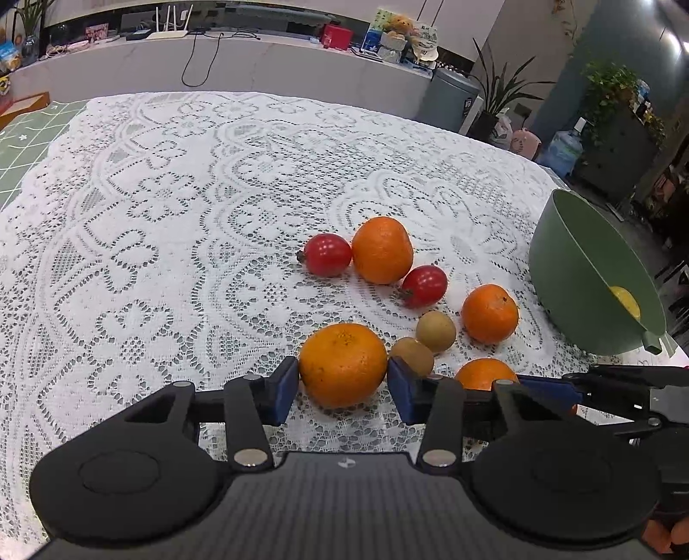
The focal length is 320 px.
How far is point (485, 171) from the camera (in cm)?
45.9
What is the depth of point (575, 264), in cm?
21.8
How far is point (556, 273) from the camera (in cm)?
24.2
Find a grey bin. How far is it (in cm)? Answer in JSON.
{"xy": [451, 96], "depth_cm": 135.5}
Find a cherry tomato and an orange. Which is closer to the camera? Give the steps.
Cherry tomato: at (326, 255), depth ~ 21.0 cm
Orange: at (343, 360), depth ~ 14.3 cm
Depths: 14.3 < 21.0
Closer to the camera: orange
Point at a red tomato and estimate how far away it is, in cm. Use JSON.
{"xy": [424, 284], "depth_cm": 21.8}
